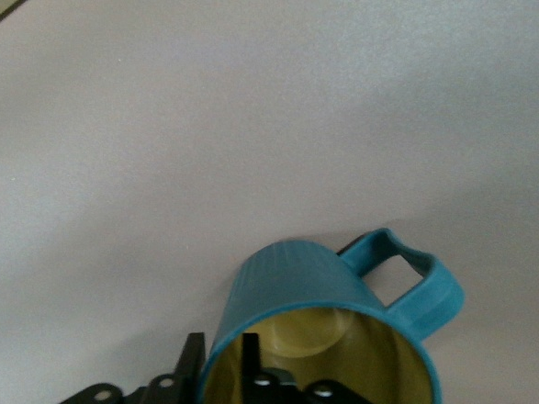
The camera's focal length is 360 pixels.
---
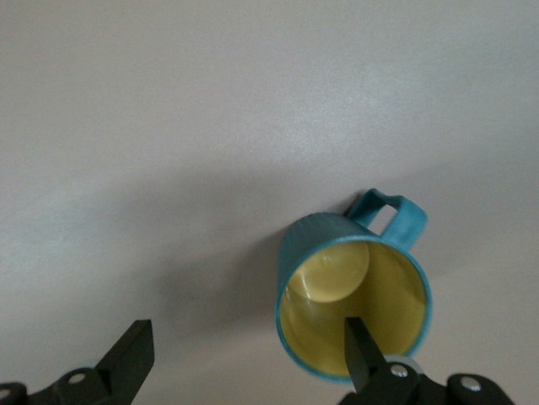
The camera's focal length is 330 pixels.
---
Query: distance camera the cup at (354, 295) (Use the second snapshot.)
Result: Around 26.3 cm.
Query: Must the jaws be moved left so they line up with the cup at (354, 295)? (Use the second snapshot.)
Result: nope
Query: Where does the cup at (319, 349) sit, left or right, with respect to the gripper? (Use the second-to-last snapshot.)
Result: It's right for the cup at (319, 349).
